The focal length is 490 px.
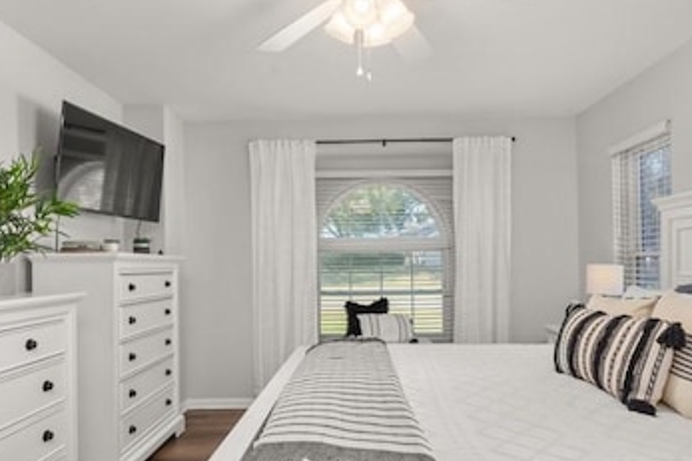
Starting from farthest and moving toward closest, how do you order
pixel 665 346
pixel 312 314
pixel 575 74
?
pixel 312 314
pixel 575 74
pixel 665 346

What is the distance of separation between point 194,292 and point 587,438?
3525 mm

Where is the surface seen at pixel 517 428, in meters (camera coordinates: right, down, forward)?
(0.51, 0.59, 1.40)

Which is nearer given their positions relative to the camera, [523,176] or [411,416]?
[411,416]

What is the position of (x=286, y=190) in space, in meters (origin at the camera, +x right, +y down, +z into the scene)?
(-0.48, -0.32, 4.17)

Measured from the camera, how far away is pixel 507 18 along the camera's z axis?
2.48 metres

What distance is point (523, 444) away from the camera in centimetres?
127

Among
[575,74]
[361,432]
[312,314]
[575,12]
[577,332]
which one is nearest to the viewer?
[361,432]

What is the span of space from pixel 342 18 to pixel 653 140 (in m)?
2.32

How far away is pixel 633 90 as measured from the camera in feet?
10.8

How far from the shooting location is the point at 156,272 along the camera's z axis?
317cm

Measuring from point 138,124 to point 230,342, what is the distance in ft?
6.20

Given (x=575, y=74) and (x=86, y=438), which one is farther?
(x=575, y=74)

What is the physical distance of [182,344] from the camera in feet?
13.6

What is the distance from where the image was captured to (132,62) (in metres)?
3.13

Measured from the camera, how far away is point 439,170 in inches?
167

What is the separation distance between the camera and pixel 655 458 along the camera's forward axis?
115 centimetres

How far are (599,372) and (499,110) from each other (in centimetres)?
271

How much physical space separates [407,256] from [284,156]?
137cm

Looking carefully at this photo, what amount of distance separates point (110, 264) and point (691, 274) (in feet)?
10.2

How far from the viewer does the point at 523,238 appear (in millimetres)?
4159

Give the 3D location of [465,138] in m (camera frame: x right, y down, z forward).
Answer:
(1.02, -0.75, 4.10)

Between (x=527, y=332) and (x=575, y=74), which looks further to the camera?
(x=527, y=332)
